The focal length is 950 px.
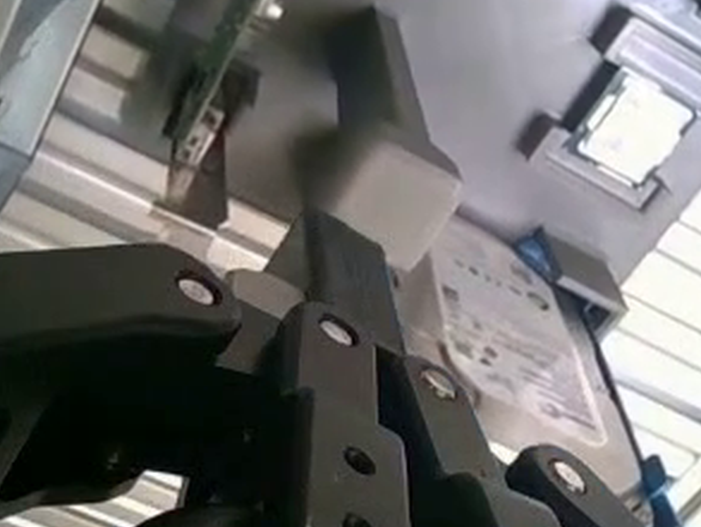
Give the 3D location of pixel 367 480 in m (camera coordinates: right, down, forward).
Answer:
(0.002, 0.020, 0.088)

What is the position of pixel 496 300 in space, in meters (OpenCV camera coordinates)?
(0.051, 0.013, 0.337)

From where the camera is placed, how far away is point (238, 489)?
0.099 meters

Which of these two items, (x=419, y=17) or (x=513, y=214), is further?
(x=513, y=214)

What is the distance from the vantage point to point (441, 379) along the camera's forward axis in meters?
0.126

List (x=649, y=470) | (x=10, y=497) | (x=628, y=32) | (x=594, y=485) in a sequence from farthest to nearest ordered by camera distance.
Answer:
(x=628, y=32) > (x=649, y=470) > (x=594, y=485) > (x=10, y=497)

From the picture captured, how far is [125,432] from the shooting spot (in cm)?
10.6

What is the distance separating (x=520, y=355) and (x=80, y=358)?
0.775 ft

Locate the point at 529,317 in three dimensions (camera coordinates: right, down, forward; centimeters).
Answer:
(6.4, 1.9, 34.1)

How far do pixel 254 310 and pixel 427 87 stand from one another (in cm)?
25.0

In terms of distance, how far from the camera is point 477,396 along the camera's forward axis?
0.928 ft

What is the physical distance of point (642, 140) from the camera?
1.187ft

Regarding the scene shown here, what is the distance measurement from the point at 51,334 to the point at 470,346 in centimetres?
22.3

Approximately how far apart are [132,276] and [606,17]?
11.17 inches

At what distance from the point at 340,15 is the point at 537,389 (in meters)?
0.150

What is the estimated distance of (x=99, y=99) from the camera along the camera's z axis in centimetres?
36.4

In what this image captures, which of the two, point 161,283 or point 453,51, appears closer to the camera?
point 161,283

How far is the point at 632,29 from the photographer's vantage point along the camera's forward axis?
0.342 meters

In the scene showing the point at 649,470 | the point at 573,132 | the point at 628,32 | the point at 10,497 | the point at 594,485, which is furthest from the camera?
the point at 573,132

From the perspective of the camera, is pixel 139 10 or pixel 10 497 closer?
pixel 10 497

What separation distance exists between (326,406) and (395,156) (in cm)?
13.6

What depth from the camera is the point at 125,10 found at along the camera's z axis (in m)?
0.348

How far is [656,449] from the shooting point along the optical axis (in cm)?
46.5
